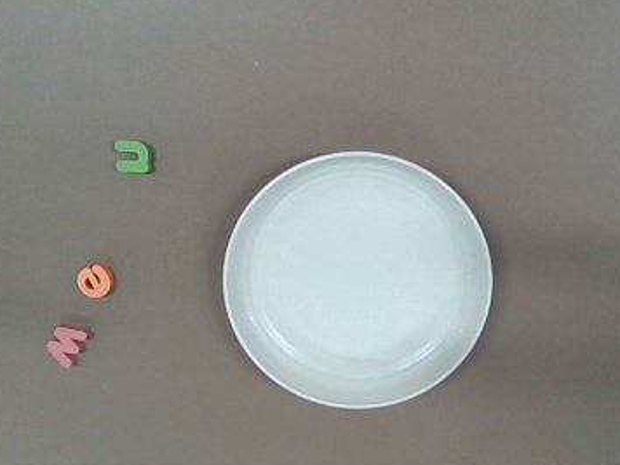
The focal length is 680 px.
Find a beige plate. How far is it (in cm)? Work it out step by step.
Location: (359, 281)
Endpoints: (223, 280), (493, 280)
Apparent size = 493 - 223 = 270 px
Actual size ≈ 20.0 cm
Depth = focal length × actual size / apparent size = 680 × 20.0 / 270 = 50.4 cm
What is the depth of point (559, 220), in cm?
50.7
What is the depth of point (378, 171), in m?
0.48
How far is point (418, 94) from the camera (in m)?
0.48
